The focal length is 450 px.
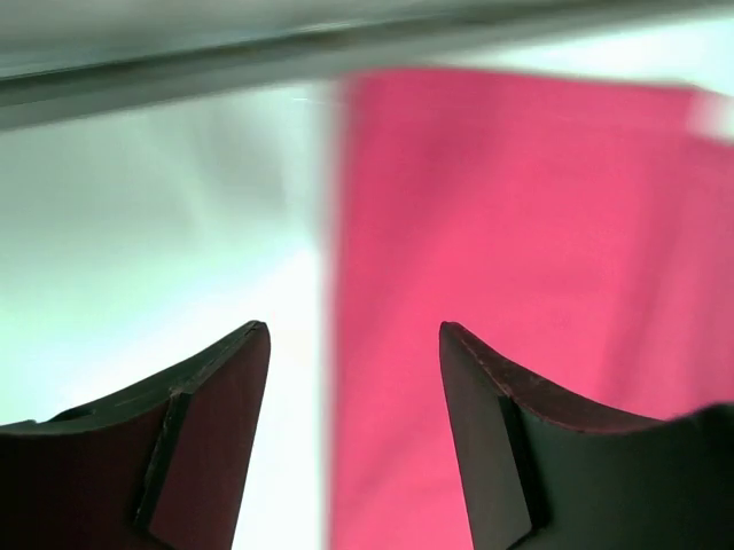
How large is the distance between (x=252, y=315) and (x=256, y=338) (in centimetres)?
6.6

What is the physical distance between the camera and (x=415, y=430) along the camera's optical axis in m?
0.251

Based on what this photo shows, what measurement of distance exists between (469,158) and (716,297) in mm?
217

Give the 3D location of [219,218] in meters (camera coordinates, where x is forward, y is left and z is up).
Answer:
(0.176, 0.059, 0.025)

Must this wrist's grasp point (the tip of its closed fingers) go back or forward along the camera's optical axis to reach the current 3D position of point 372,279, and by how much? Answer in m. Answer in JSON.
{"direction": "forward", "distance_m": 0.058}

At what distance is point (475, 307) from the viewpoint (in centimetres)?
23.3

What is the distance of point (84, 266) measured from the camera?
16.6 cm

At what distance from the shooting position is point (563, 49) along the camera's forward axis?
0.654ft

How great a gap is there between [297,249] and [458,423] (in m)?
0.104

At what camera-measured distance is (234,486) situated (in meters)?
0.111

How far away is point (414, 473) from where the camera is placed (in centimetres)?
26.3

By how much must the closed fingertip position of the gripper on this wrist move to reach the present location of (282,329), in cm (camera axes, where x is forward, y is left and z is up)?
(5.2, 3.3, -0.5)

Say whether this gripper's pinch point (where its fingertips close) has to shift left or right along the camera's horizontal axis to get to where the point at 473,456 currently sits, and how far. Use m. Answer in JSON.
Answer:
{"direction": "right", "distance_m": 0.029}

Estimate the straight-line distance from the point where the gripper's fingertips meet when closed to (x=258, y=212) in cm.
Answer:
6.7

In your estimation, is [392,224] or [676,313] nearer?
[392,224]

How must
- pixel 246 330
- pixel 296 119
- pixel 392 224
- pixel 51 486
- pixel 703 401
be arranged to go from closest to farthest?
pixel 51 486, pixel 246 330, pixel 296 119, pixel 392 224, pixel 703 401

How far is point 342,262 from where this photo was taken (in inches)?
7.88

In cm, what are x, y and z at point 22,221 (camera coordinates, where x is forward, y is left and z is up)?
(15.5, 12.2, 2.1)

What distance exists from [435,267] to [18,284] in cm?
16.9

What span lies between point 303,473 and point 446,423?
0.084 metres

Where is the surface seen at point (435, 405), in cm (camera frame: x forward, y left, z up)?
(24.8, -3.6, -6.8)

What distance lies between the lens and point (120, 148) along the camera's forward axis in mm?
157

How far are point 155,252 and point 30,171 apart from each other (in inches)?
1.86

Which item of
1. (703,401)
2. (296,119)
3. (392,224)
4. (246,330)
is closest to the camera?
(246,330)

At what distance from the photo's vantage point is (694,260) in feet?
0.904

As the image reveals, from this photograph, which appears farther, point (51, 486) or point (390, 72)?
point (390, 72)

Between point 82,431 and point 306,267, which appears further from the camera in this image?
point 306,267
